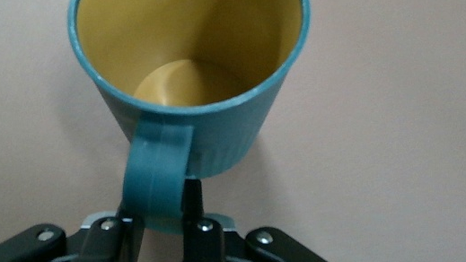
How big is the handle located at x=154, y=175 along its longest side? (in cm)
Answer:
Approximately 2.9 cm.
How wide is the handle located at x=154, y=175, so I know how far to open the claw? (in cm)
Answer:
The handle located at x=154, y=175: about 1.8 cm.
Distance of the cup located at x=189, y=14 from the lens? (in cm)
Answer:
About 17.0 cm.
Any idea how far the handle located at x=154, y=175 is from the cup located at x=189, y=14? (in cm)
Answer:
Just about 9.1 cm.
